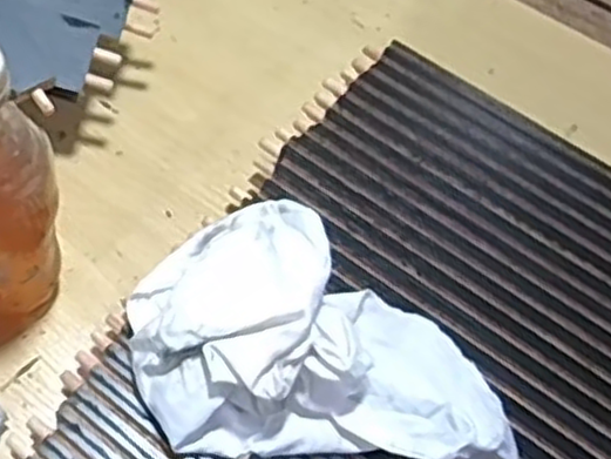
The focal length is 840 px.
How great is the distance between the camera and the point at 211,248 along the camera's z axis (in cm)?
49.8

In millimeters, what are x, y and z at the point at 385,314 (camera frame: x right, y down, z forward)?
(45, 50, 517)

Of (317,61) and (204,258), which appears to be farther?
(317,61)

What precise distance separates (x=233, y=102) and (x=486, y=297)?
0.787ft

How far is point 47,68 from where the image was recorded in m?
0.538

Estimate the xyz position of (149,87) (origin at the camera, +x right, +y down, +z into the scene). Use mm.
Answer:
(-121, -110, 642)

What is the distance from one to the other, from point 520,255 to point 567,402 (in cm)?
9.6

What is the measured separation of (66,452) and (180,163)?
245 mm

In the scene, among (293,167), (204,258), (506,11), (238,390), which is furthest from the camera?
(506,11)

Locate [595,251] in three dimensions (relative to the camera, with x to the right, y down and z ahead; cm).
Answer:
(18.0, 1.4, 57.7)

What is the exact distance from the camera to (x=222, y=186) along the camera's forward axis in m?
0.606

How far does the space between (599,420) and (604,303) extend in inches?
3.05

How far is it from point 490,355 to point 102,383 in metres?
0.229

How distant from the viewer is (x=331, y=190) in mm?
562

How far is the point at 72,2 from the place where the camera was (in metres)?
0.558

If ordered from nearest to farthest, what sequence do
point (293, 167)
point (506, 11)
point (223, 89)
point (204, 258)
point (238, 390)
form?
1. point (238, 390)
2. point (204, 258)
3. point (293, 167)
4. point (223, 89)
5. point (506, 11)

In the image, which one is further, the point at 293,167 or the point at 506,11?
the point at 506,11

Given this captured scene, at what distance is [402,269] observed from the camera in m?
0.544

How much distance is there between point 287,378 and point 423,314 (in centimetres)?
12.8

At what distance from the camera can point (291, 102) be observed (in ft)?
2.148

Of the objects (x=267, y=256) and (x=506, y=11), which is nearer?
(x=267, y=256)

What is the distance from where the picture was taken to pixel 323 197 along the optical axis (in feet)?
1.831

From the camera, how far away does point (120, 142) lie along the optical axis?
2.001ft
